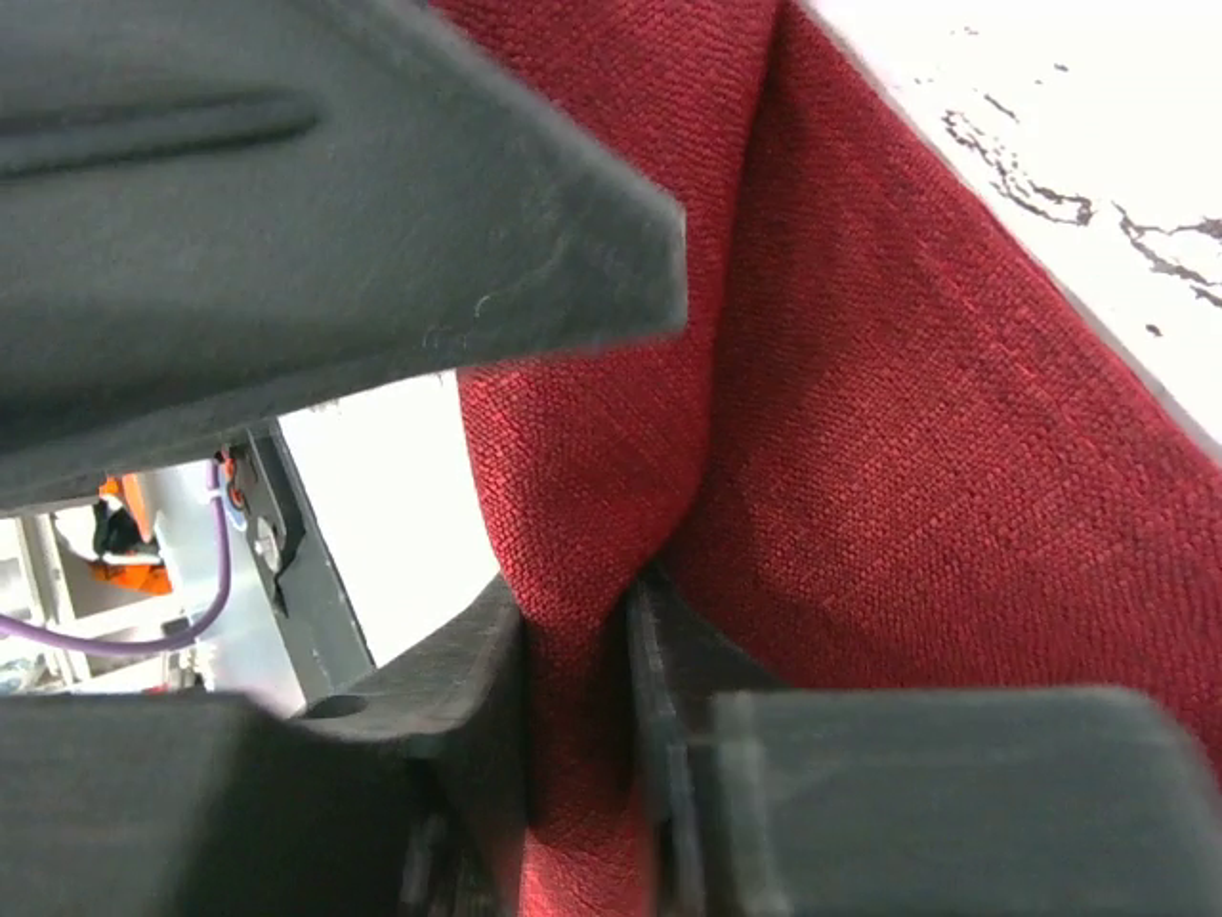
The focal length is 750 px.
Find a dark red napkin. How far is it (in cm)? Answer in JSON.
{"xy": [888, 463], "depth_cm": 10.0}
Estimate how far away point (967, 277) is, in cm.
8.9
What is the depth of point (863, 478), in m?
0.102
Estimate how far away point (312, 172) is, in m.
0.061
